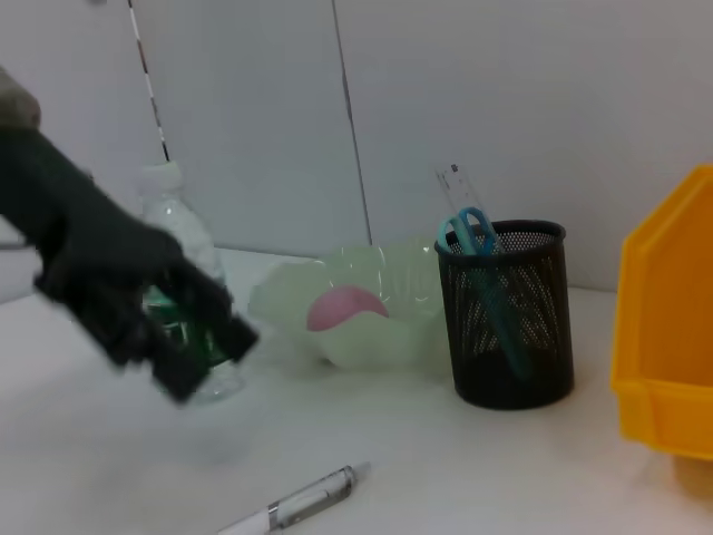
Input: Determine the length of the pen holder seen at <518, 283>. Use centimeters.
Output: 13.1
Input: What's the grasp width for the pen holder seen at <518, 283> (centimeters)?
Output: 7.8
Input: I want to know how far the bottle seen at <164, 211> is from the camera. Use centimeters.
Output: 47.9
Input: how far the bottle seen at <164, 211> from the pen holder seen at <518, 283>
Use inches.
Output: 9.8
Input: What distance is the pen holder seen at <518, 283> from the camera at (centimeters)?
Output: 40.8
